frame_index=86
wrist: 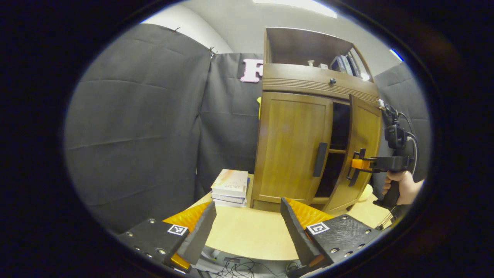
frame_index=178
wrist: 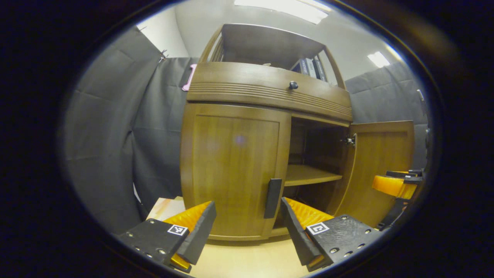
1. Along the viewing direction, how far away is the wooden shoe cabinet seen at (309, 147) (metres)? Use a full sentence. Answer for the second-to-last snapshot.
The wooden shoe cabinet seen at (309, 147) sits 0.45 meters from the camera.
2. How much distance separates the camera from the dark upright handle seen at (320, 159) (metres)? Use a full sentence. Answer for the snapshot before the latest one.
In camera coordinates, the dark upright handle seen at (320, 159) has a depth of 0.42 meters.
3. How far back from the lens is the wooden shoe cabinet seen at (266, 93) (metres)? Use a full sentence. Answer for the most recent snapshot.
The camera sees the wooden shoe cabinet seen at (266, 93) at a depth of 0.33 meters.
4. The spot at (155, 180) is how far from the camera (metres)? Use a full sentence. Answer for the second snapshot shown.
Along the camera's viewing axis, the spot at (155, 180) is 0.67 meters out.
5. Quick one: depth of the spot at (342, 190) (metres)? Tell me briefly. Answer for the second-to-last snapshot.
The spot at (342, 190) sits 0.43 meters from the camera.
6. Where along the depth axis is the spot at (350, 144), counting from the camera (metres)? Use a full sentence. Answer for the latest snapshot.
The distance between the lens and the spot at (350, 144) is 0.37 meters.
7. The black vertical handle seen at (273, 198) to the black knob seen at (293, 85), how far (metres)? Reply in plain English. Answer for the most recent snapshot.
Straight-line distance, the black vertical handle seen at (273, 198) to the black knob seen at (293, 85): 0.38 meters.
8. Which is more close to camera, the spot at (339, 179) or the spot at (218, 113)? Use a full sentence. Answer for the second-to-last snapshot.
For the spot at (339, 179) versus the spot at (218, 113), closer to the camera is the spot at (339, 179).
